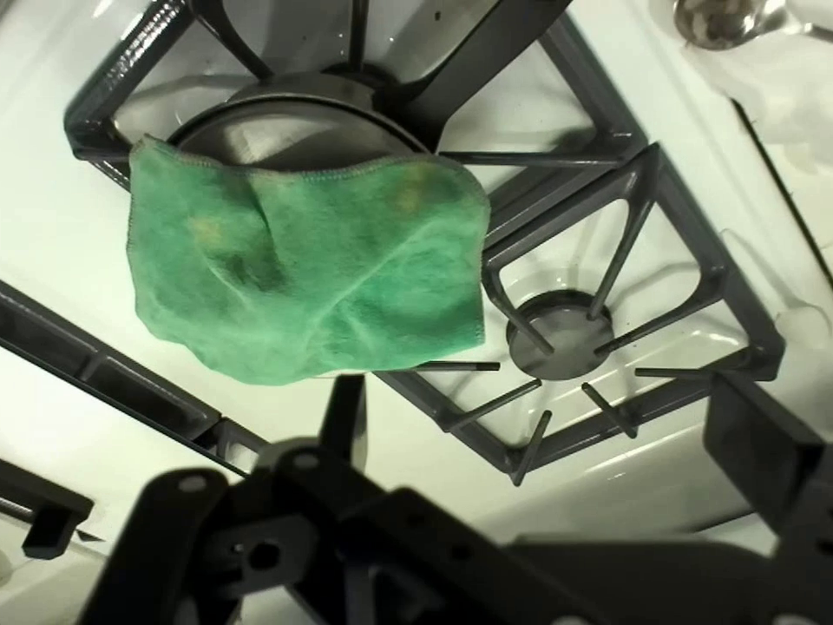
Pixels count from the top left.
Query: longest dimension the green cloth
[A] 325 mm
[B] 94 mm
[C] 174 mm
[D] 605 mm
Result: C
